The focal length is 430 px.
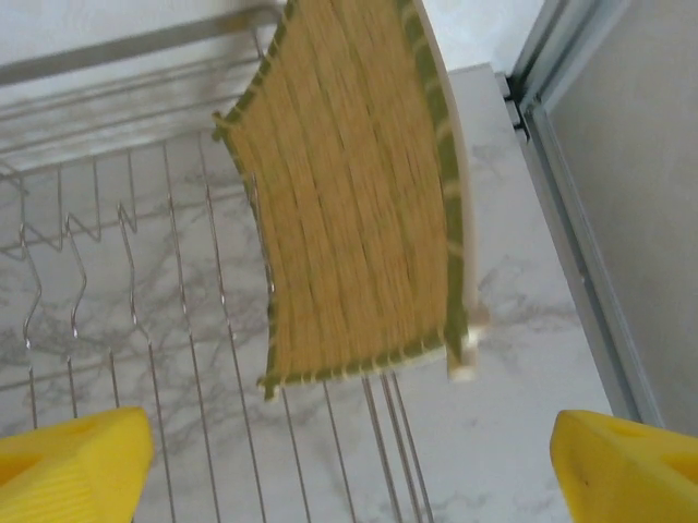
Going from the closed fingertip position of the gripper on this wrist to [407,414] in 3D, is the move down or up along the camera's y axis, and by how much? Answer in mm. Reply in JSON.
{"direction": "down", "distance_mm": 77}

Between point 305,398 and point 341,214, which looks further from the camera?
point 305,398

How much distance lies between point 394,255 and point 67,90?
27.4cm

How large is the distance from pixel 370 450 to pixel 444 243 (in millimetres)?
229

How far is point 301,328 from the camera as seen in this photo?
27.0cm

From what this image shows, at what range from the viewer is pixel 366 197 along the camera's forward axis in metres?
0.199

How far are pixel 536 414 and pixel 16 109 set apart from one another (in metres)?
0.439

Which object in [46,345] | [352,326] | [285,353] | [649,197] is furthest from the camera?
[46,345]

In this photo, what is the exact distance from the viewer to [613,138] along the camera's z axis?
1.097 feet

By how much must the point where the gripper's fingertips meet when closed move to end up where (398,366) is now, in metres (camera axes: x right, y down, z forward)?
(0.020, 0.007, 0.087)

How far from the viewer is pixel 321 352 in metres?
0.248

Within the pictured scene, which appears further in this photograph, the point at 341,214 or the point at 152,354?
the point at 152,354

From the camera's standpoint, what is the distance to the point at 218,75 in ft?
1.041

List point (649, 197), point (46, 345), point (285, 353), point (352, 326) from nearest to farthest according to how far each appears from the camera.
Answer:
1. point (352, 326)
2. point (285, 353)
3. point (649, 197)
4. point (46, 345)

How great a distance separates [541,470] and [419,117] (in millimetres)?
281

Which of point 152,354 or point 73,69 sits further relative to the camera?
point 152,354

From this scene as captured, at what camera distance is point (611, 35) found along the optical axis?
31.3 centimetres

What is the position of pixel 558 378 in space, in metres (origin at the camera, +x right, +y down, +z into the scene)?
(0.160, 0.086, 0.324)

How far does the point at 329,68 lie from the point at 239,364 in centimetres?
22.7

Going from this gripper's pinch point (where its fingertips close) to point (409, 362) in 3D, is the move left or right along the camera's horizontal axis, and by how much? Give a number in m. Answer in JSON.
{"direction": "right", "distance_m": 0.023}

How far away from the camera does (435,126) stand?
14.4cm

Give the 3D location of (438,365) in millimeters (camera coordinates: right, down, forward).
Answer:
(69, 77, 329)

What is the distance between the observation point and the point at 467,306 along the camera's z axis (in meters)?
0.117

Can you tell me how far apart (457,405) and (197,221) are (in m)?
0.257

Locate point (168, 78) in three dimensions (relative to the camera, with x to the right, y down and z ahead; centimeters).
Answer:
(-13.1, -13.6, 31.0)

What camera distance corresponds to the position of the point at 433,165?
0.486 feet

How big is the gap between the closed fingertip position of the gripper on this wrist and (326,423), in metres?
0.245
